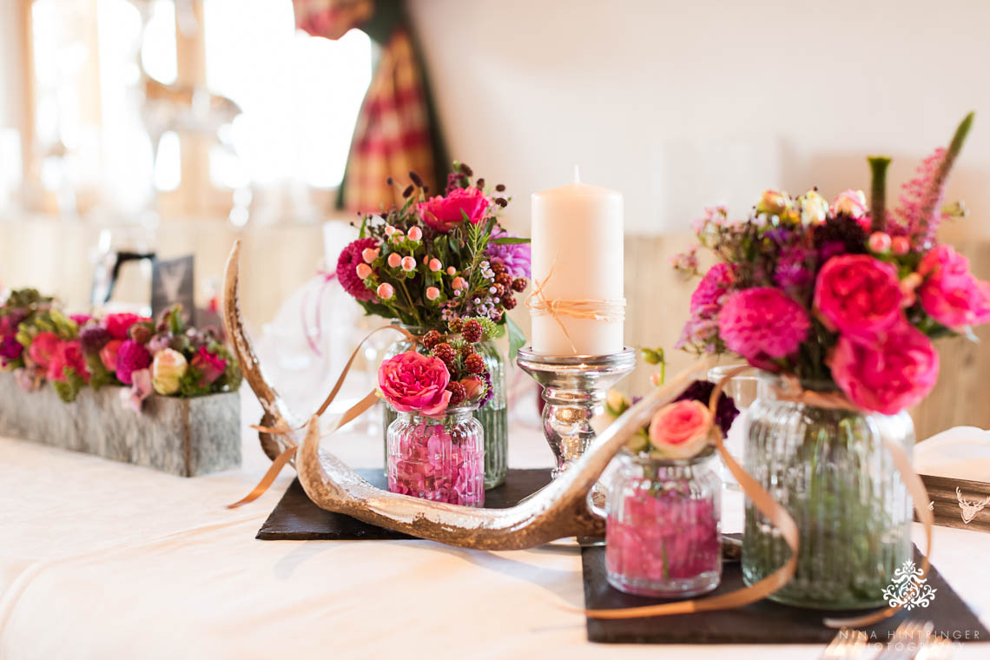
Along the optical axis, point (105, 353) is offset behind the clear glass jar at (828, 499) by 45.4 cm.
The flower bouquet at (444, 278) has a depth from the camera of 110.3 cm.
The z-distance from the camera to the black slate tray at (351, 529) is 103.3 cm.
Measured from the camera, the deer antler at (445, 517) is 98.4 cm away.
